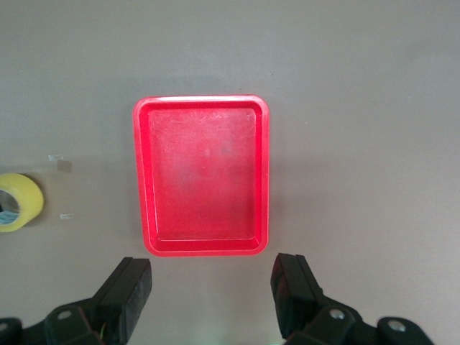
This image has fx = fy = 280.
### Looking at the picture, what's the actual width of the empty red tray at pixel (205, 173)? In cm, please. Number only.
26.5

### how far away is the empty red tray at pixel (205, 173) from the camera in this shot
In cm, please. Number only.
58.7

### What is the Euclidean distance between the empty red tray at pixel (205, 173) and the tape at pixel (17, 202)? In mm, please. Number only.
371

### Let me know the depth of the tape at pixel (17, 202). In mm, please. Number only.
539

